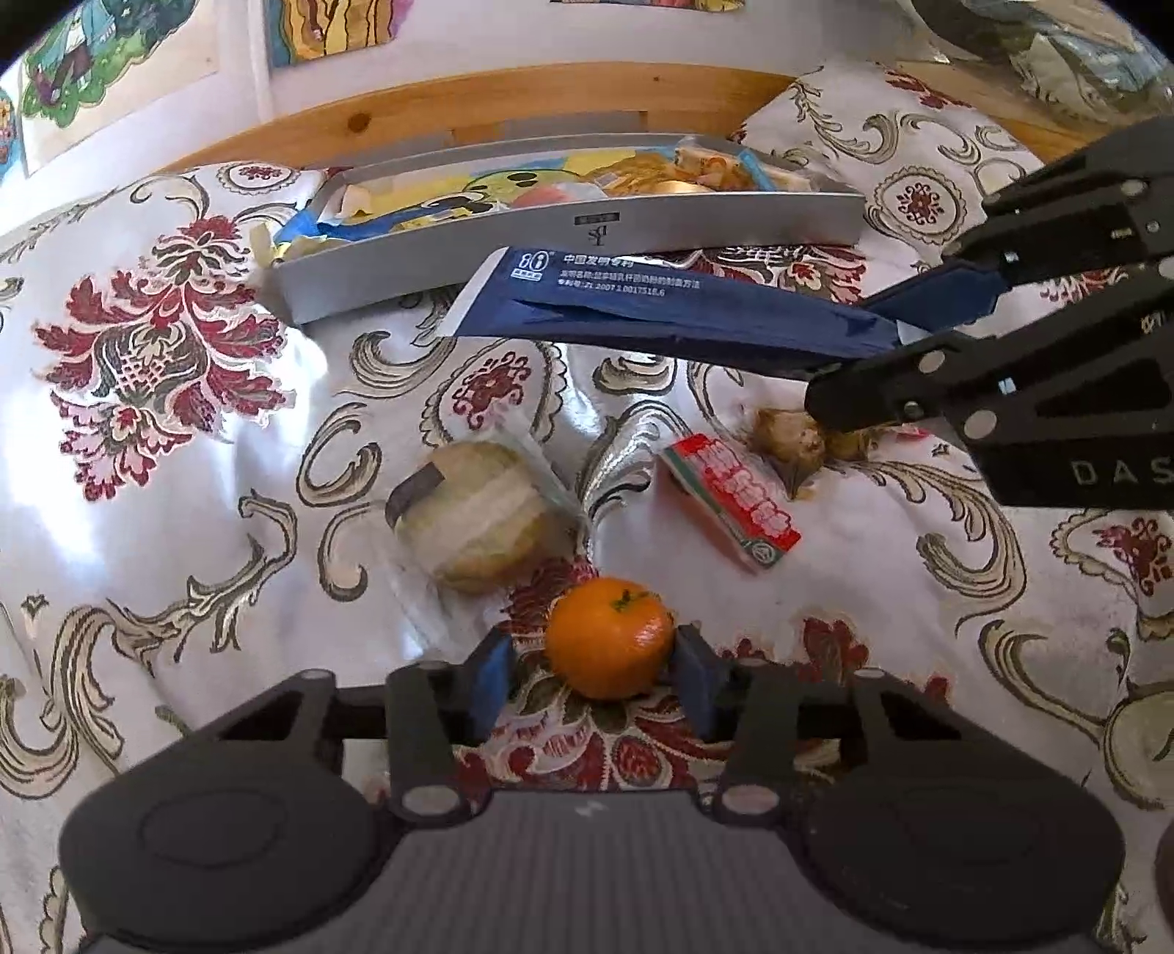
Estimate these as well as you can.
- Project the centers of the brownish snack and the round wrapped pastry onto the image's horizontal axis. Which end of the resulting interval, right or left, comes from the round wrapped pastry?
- left
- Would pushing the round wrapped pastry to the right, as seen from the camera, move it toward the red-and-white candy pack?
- yes
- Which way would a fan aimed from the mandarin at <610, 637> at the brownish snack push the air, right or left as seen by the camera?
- right
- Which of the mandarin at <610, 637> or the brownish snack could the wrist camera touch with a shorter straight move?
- the mandarin
